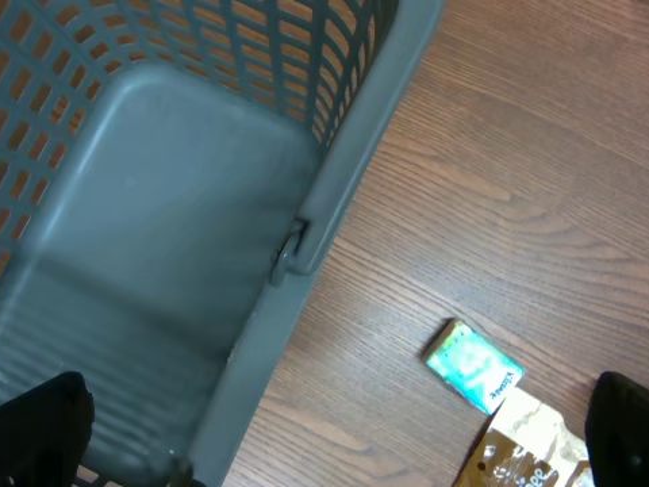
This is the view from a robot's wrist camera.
(1) From where this photo was taken, how far away is the spot at pixel <471, 206> (centimeters)?
Solution: 44.3 cm
(2) I'm trying to figure out how much farther back the spot at pixel <4, 352> is than the spot at pixel <314, 206>. Any idea (centimeters)?
Solution: 24.5 cm
(3) How far away does the spot at pixel <81, 318> sit from the point where this was shot (centimeters)?
Solution: 40.7 cm
(4) Given the spot at pixel <203, 194> and the spot at pixel <14, 130>, return the one farther from the camera.
Solution: The spot at pixel <203, 194>
(5) What's the camera depth reading for the spot at pixel <569, 186> (centimeters)?
Solution: 44.5 cm
